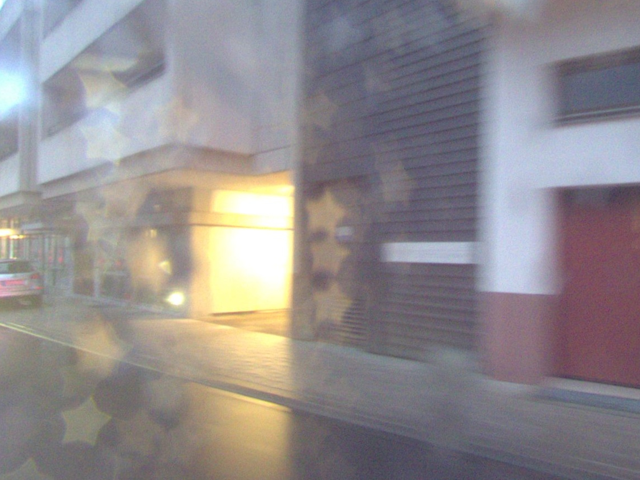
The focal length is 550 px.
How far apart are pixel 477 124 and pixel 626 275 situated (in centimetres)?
252

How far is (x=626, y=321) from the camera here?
5748mm

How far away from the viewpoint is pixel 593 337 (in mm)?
5916

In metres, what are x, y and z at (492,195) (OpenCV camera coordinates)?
(2.07, -0.52, 6.51)

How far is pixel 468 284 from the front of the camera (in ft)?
22.9

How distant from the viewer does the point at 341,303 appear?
923 cm

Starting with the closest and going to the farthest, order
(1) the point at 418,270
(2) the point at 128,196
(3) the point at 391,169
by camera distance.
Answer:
(1) the point at 418,270
(3) the point at 391,169
(2) the point at 128,196

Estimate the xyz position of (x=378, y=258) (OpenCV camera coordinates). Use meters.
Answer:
(0.89, 0.27, 8.30)

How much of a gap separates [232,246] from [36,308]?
7.69 meters

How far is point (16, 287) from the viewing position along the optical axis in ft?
55.3

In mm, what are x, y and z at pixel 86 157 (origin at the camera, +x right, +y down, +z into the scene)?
(-5686, -1958, 14007)

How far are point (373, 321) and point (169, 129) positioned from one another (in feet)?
16.7

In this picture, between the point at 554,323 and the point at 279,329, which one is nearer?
the point at 554,323

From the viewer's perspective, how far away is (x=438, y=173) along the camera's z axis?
7.45m

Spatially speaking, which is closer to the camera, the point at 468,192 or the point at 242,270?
the point at 468,192

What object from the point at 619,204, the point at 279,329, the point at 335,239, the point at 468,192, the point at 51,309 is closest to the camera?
the point at 619,204

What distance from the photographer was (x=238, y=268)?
558 inches

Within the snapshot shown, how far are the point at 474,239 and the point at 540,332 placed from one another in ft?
4.71

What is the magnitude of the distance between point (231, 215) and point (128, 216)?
374 cm

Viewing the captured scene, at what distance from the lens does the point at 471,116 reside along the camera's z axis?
7072 mm

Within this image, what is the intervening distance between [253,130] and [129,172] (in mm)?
2939

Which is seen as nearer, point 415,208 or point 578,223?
point 578,223

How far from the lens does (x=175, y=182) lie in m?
12.4
